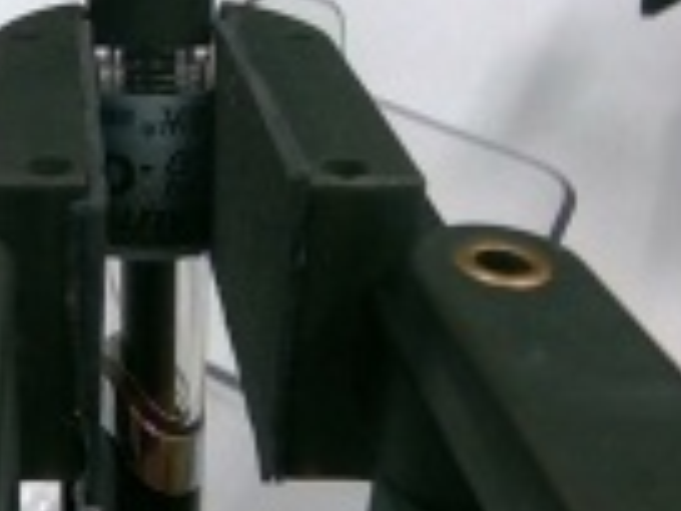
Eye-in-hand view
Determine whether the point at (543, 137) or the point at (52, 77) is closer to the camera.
point at (52, 77)
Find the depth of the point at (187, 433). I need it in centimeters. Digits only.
10.1
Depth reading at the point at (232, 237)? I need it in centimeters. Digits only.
9.4
